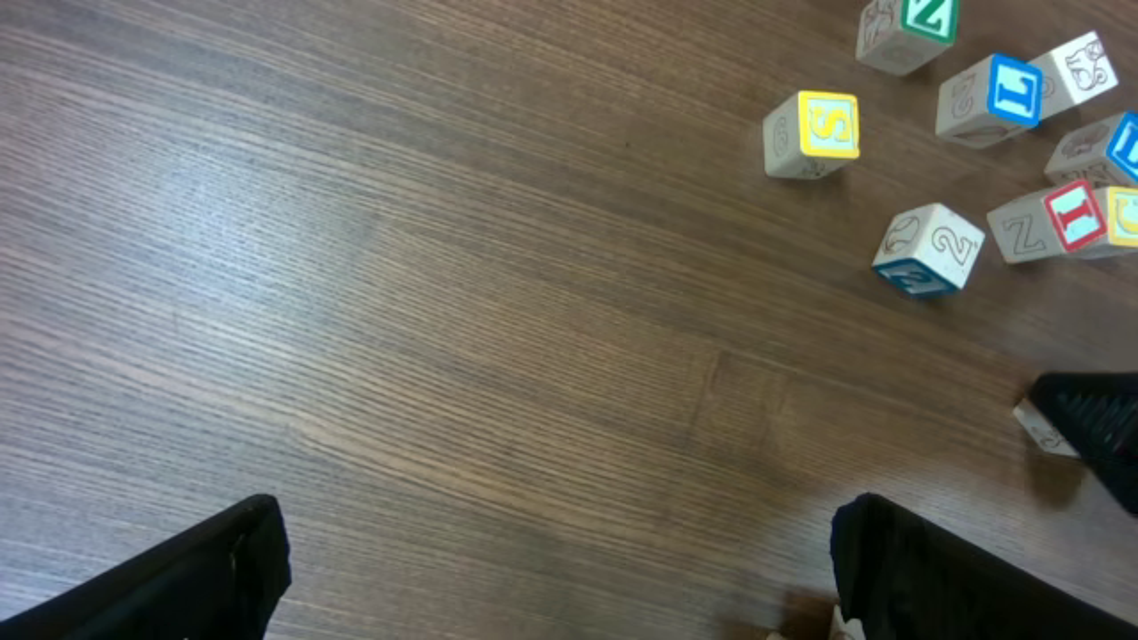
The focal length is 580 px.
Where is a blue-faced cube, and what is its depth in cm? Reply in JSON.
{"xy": [930, 246], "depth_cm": 26.0}
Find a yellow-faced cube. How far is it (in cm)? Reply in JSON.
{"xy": [811, 132], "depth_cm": 25.2}
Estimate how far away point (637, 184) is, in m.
0.27
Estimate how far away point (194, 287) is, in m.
0.23
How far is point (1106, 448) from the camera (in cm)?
23.7
